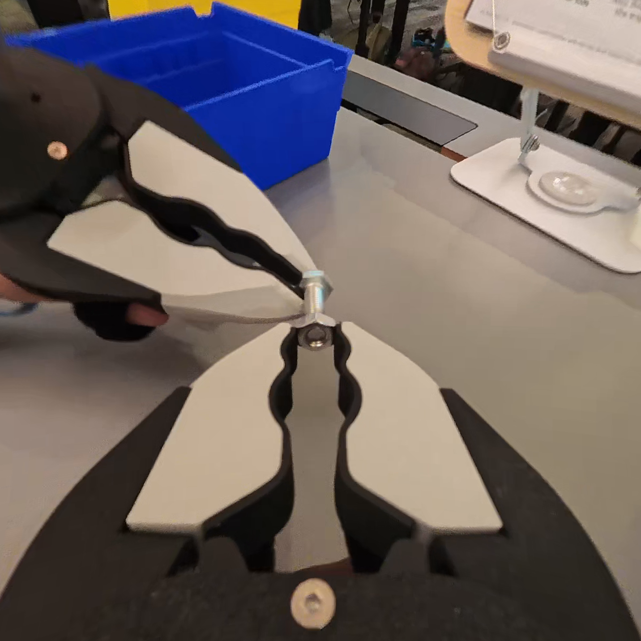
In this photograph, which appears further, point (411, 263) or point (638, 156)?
point (638, 156)

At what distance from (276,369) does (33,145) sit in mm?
118

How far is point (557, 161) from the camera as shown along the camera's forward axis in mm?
471

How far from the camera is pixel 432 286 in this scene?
1.056 feet

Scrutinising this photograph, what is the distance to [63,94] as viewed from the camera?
13.9cm

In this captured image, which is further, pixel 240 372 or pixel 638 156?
pixel 638 156

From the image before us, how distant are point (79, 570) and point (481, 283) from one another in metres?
0.339

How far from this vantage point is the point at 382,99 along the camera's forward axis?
22.68 inches

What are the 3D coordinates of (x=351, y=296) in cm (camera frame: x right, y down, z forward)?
(2.6, -1.8, 30.8)

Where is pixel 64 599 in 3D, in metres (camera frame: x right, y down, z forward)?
(-0.038, 0.041, 0.049)

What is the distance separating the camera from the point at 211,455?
7.3 cm

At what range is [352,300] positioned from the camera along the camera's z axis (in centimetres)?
30.5

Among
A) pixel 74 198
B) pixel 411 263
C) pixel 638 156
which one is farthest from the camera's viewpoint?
pixel 638 156

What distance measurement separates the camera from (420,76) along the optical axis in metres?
2.660

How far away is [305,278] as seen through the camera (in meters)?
0.143

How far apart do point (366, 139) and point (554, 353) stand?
0.352 metres

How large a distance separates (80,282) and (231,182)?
0.067 metres
